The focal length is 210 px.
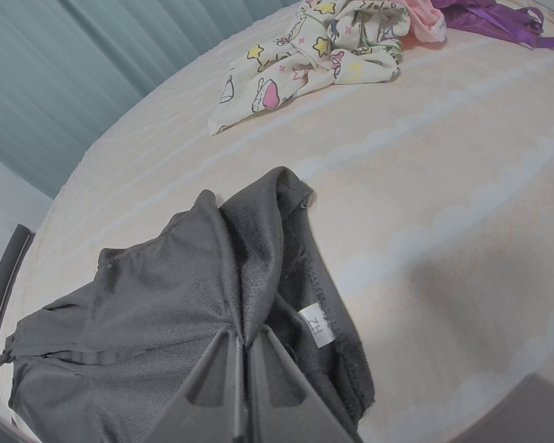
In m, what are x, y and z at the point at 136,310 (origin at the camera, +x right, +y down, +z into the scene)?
(-0.096, 0.064, 0.119)

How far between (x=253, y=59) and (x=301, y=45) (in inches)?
2.31

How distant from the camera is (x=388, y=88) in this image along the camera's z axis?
0.16 metres

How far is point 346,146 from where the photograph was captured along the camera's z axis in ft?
0.48

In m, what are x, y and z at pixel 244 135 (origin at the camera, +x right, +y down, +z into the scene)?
(-0.032, -0.090, 0.206)

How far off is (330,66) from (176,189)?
0.21 meters

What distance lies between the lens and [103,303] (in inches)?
5.32

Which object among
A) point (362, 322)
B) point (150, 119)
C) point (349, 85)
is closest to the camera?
point (362, 322)

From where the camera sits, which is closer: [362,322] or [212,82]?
[362,322]

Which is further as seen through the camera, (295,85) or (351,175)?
(295,85)

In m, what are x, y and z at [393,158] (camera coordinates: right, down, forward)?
(0.078, -0.041, 0.128)

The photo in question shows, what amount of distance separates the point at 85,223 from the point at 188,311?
36.3cm

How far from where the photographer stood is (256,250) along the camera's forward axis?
0.11 meters

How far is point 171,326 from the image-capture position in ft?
0.35

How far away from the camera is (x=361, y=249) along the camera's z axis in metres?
0.11

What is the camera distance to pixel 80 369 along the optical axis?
0.11m

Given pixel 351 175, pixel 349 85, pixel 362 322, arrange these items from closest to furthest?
pixel 362 322 < pixel 351 175 < pixel 349 85

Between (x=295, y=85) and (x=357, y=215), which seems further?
(x=295, y=85)

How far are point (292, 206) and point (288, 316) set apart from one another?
0.200 feet

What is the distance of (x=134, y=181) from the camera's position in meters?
0.27

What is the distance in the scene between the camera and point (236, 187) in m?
0.17

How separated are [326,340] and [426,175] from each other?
4.26 inches

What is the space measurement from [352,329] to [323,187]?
85 millimetres
